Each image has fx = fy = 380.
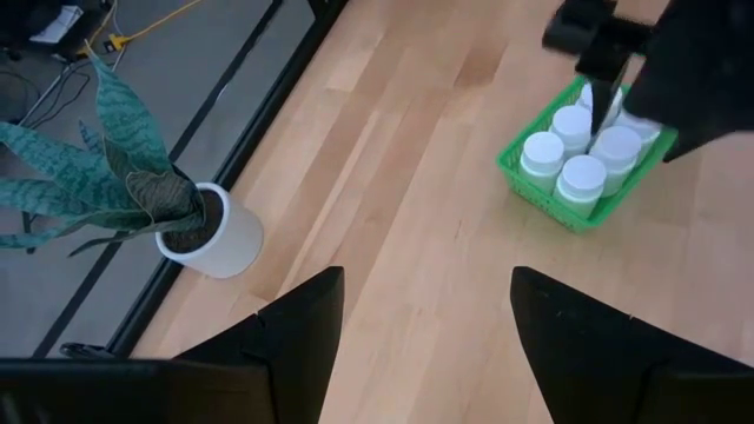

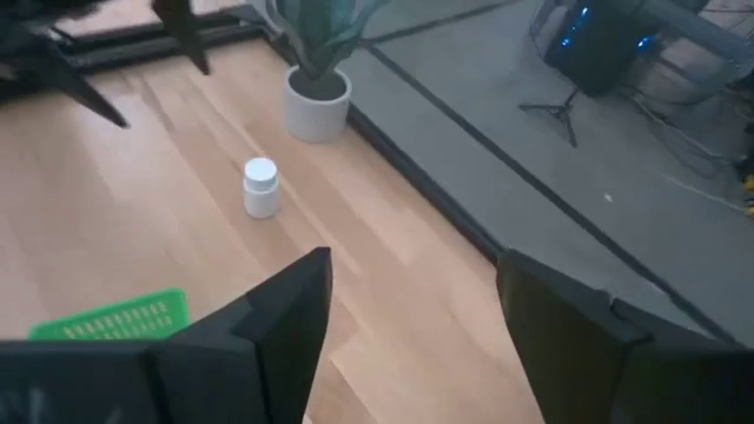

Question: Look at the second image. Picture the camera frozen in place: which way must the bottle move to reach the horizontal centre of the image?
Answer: Right.

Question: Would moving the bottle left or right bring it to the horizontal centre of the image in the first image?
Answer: Left.

